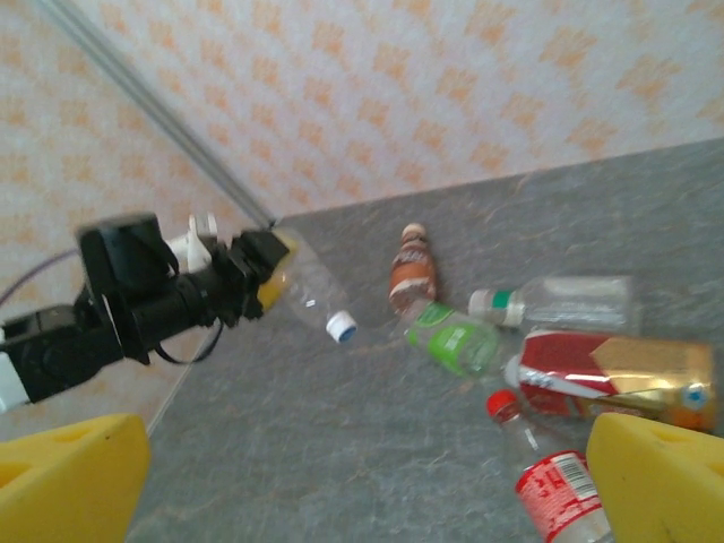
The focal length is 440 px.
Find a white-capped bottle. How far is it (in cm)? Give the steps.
Pixel: (594, 304)
Edge pixels: (468, 305), (638, 305)
Span in pixels = 638 - 468 = 170 px
Real span: about 16.3 cm
Distance from the camera = focal length * real span / span in pixels = 440 * 16.3 / 170 = 42.2 cm
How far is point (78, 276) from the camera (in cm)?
76.0
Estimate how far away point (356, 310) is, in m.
0.66
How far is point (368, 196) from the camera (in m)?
0.85
